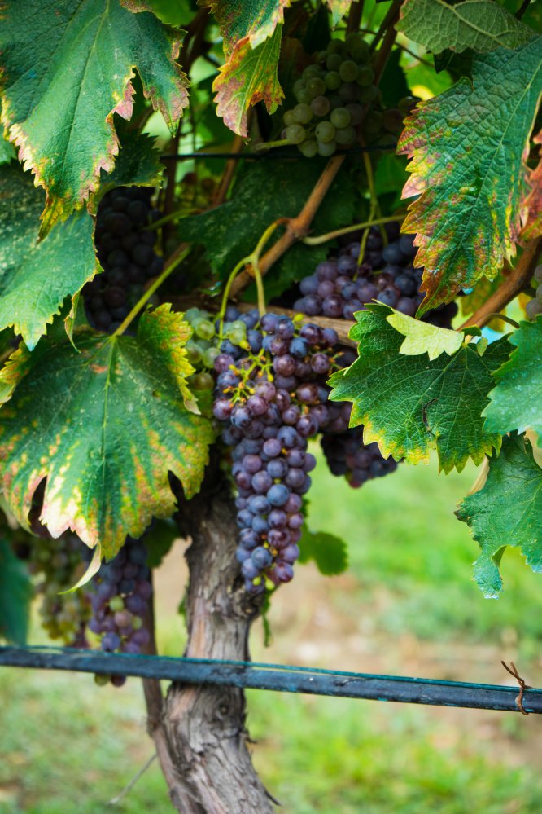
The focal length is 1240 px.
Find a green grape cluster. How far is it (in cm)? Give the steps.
Position in the image: (340, 101)
Opposite edges: (304, 155), (371, 55)
Size in pixels = √((371 - 304)² + (155 - 55)²) = 120 px
Actual size ≈ 8.6 cm
Distance from the camera = focal length × actual size / size in pixels = 1240 × 8.6 / 120 = 88.9 cm
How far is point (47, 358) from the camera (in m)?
0.897
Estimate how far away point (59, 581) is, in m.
1.130
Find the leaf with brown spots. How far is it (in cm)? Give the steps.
Position in the image: (248, 81)
Opposite edges: (227, 126), (277, 25)
Size in pixels = √((277 - 227)² + (126 - 25)²) = 113 px
Actual size ≈ 7.1 cm
Distance from the camera = focal length × actual size / size in pixels = 1240 × 7.1 / 113 = 77.9 cm
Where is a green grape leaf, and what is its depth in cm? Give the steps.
Position in the image: (266, 209)
Opposite edges: (181, 239), (354, 186)
Size in pixels = √((354 - 181)² + (239 - 186)²) = 181 px
Actual size ≈ 13.8 cm
Distance from the camera = focal length × actual size / size in pixels = 1240 × 13.8 / 181 = 94.5 cm
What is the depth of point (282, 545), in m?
0.881
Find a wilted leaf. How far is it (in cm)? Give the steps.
Position in the image: (419, 394)
Opposite edges: (354, 362), (499, 440)
Size in pixels = √((499 - 354)² + (440 - 362)²) = 165 px
Actual size ≈ 10.8 cm
Distance from the camera = focal length × actual size / size in pixels = 1240 × 10.8 / 165 = 81.2 cm
